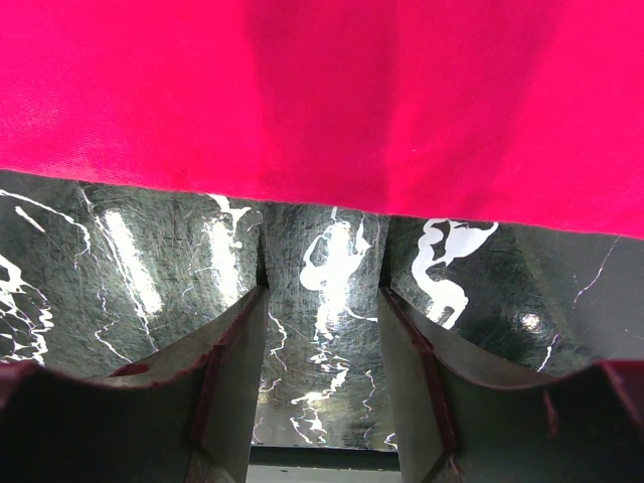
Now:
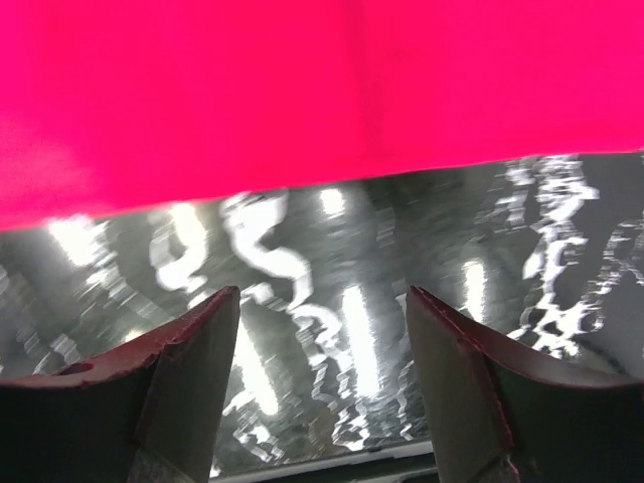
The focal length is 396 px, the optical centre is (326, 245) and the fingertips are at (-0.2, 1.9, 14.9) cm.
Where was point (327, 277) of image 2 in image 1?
[484, 316]
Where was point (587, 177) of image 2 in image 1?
out of view
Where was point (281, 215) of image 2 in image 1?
[471, 250]
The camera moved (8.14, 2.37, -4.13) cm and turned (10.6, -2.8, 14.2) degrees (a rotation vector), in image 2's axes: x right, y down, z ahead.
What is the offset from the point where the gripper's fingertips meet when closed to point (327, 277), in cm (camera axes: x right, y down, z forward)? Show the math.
Match in image 1: (484, 316)
Lens distortion: small
Corrected for the turn = (484, 316) rotated by (-10.6, 2.8, -14.2) degrees = (537, 350)
Parallax in x = 537 − 327 = 210 px
Pixels from centre = 537 − 326 = 211 px
Depth = (focal length × move right − pixels from centre × move ahead) ÷ parallax = (396 × 8.14 − 211 × (-4.13)) ÷ 210 = (3223.44 − (-871.43)) ÷ 210 = 4094.87 ÷ 210 = 19.5 cm
Right of the camera = (x − centre x) × depth ÷ focal length = (327 − 326) × 19.5 ÷ 396 = 0.0 cm
Down from the camera = (y − centre y) × depth ÷ focal length = (277 − 245) × 19.5 ÷ 396 = 1.6 cm
Offset = (right, down, depth) − fingertips = (0.0, 1.6, 19.5) − (-0.2, 1.9, 14.9) = (0.2, -0.3, 4.6) cm
Between the fingers? no
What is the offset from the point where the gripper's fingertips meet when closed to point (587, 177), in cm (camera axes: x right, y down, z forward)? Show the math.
Match in image 1: out of view, so can't triangulate
Depth by eye ≈ 17.4 cm
Right of the camera = (x − centre x) × depth ÷ focal length = (587 − 326) × 17.4 ÷ 396 = 11.5 cm
Down from the camera = (y − centre y) × depth ÷ focal length = (177 − 245) × 17.4 ÷ 396 = -3.0 cm
Offset = (right, down, depth) − fingertips = (11.5, -3.0, 17.4) − (-0.2, 1.9, 14.9) = (11.7, -4.9, 2.5) cm
Between the fingers? no
